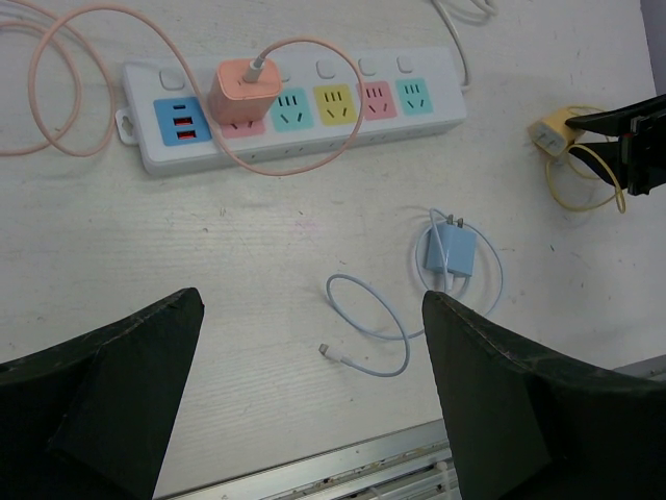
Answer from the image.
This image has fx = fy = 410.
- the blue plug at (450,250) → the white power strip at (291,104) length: 19.1 centimeters.
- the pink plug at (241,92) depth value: 26.8 centimeters.
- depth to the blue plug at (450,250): 37.9 centimeters.
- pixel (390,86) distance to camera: 36.8 centimeters.
